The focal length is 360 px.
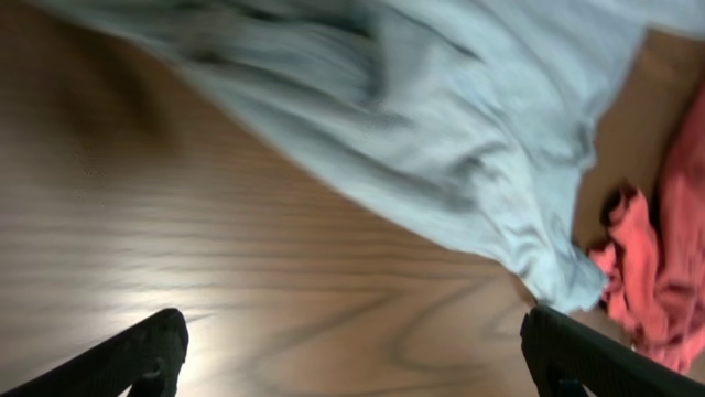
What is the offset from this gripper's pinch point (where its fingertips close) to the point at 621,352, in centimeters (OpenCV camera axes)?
(5.1, -0.5, -2.9)

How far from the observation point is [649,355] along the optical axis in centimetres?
40.2

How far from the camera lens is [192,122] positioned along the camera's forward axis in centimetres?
14.8

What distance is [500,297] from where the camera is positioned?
0.286 metres

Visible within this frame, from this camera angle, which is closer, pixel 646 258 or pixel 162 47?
pixel 162 47

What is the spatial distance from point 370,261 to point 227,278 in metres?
0.081

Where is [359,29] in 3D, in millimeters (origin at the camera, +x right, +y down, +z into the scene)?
(2, -83, 174)

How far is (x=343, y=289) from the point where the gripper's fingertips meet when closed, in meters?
0.113

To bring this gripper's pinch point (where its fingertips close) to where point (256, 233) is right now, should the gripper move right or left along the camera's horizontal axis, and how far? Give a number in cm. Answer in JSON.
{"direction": "left", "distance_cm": 4.7}

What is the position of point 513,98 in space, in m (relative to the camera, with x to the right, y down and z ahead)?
(0.105, -0.067, 0.237)

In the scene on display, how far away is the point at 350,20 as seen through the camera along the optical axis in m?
0.171

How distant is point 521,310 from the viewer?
0.307m

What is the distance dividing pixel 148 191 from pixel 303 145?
2.76 inches

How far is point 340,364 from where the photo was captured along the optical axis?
221mm

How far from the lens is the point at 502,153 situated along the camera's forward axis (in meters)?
0.236

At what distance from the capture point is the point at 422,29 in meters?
0.190

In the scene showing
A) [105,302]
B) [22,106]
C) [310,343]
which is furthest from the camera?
[310,343]

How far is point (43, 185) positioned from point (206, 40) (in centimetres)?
8.2

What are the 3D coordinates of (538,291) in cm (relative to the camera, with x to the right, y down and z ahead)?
(15.2, 7.7, 29.7)

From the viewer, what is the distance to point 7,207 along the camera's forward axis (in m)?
0.126

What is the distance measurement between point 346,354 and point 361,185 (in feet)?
0.349

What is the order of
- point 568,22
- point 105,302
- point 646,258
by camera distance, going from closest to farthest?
point 105,302 → point 568,22 → point 646,258

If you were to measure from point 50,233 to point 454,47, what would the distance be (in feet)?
0.690

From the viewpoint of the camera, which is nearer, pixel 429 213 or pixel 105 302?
pixel 105 302

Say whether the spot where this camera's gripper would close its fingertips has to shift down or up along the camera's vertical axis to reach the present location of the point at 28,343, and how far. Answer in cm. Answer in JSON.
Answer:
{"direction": "down", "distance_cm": 2.3}

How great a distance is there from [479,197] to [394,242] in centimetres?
6.7
